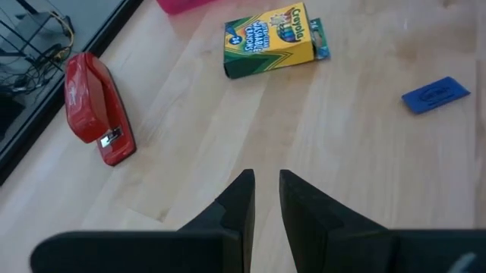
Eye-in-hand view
If the camera swivels sideways, in which direction, left or right, is the red stapler lost before it is ever centred?
right

Would a gripper nudging the red stapler straight to the image's vertical midline push it right or left?
right

